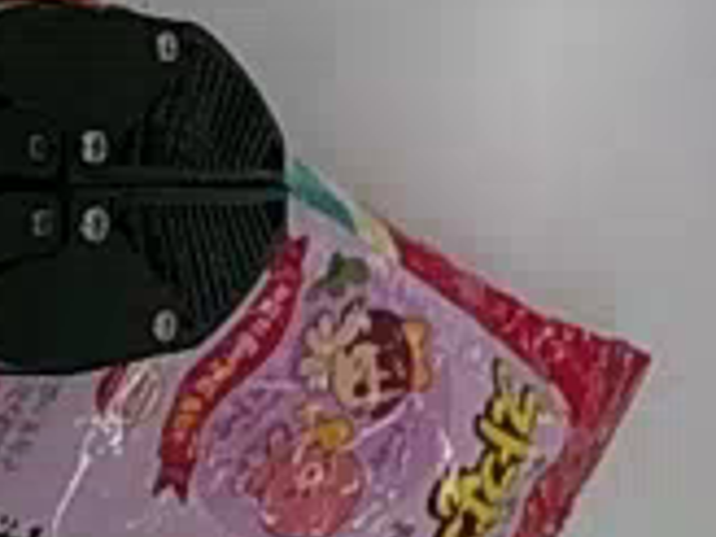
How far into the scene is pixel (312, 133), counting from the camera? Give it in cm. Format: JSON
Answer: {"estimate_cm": 32.4}
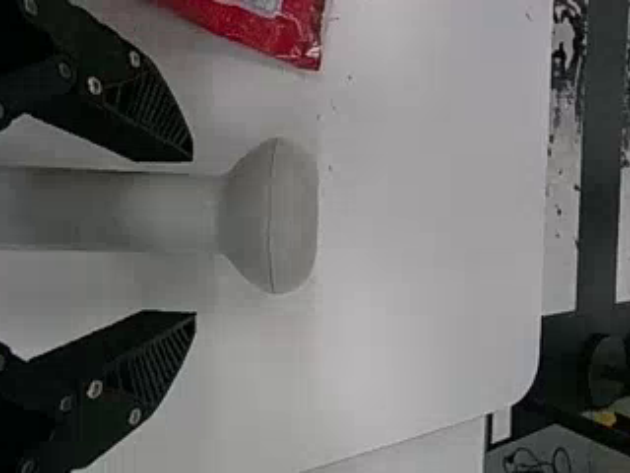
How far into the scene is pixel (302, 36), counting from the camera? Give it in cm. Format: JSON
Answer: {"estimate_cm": 22.6}
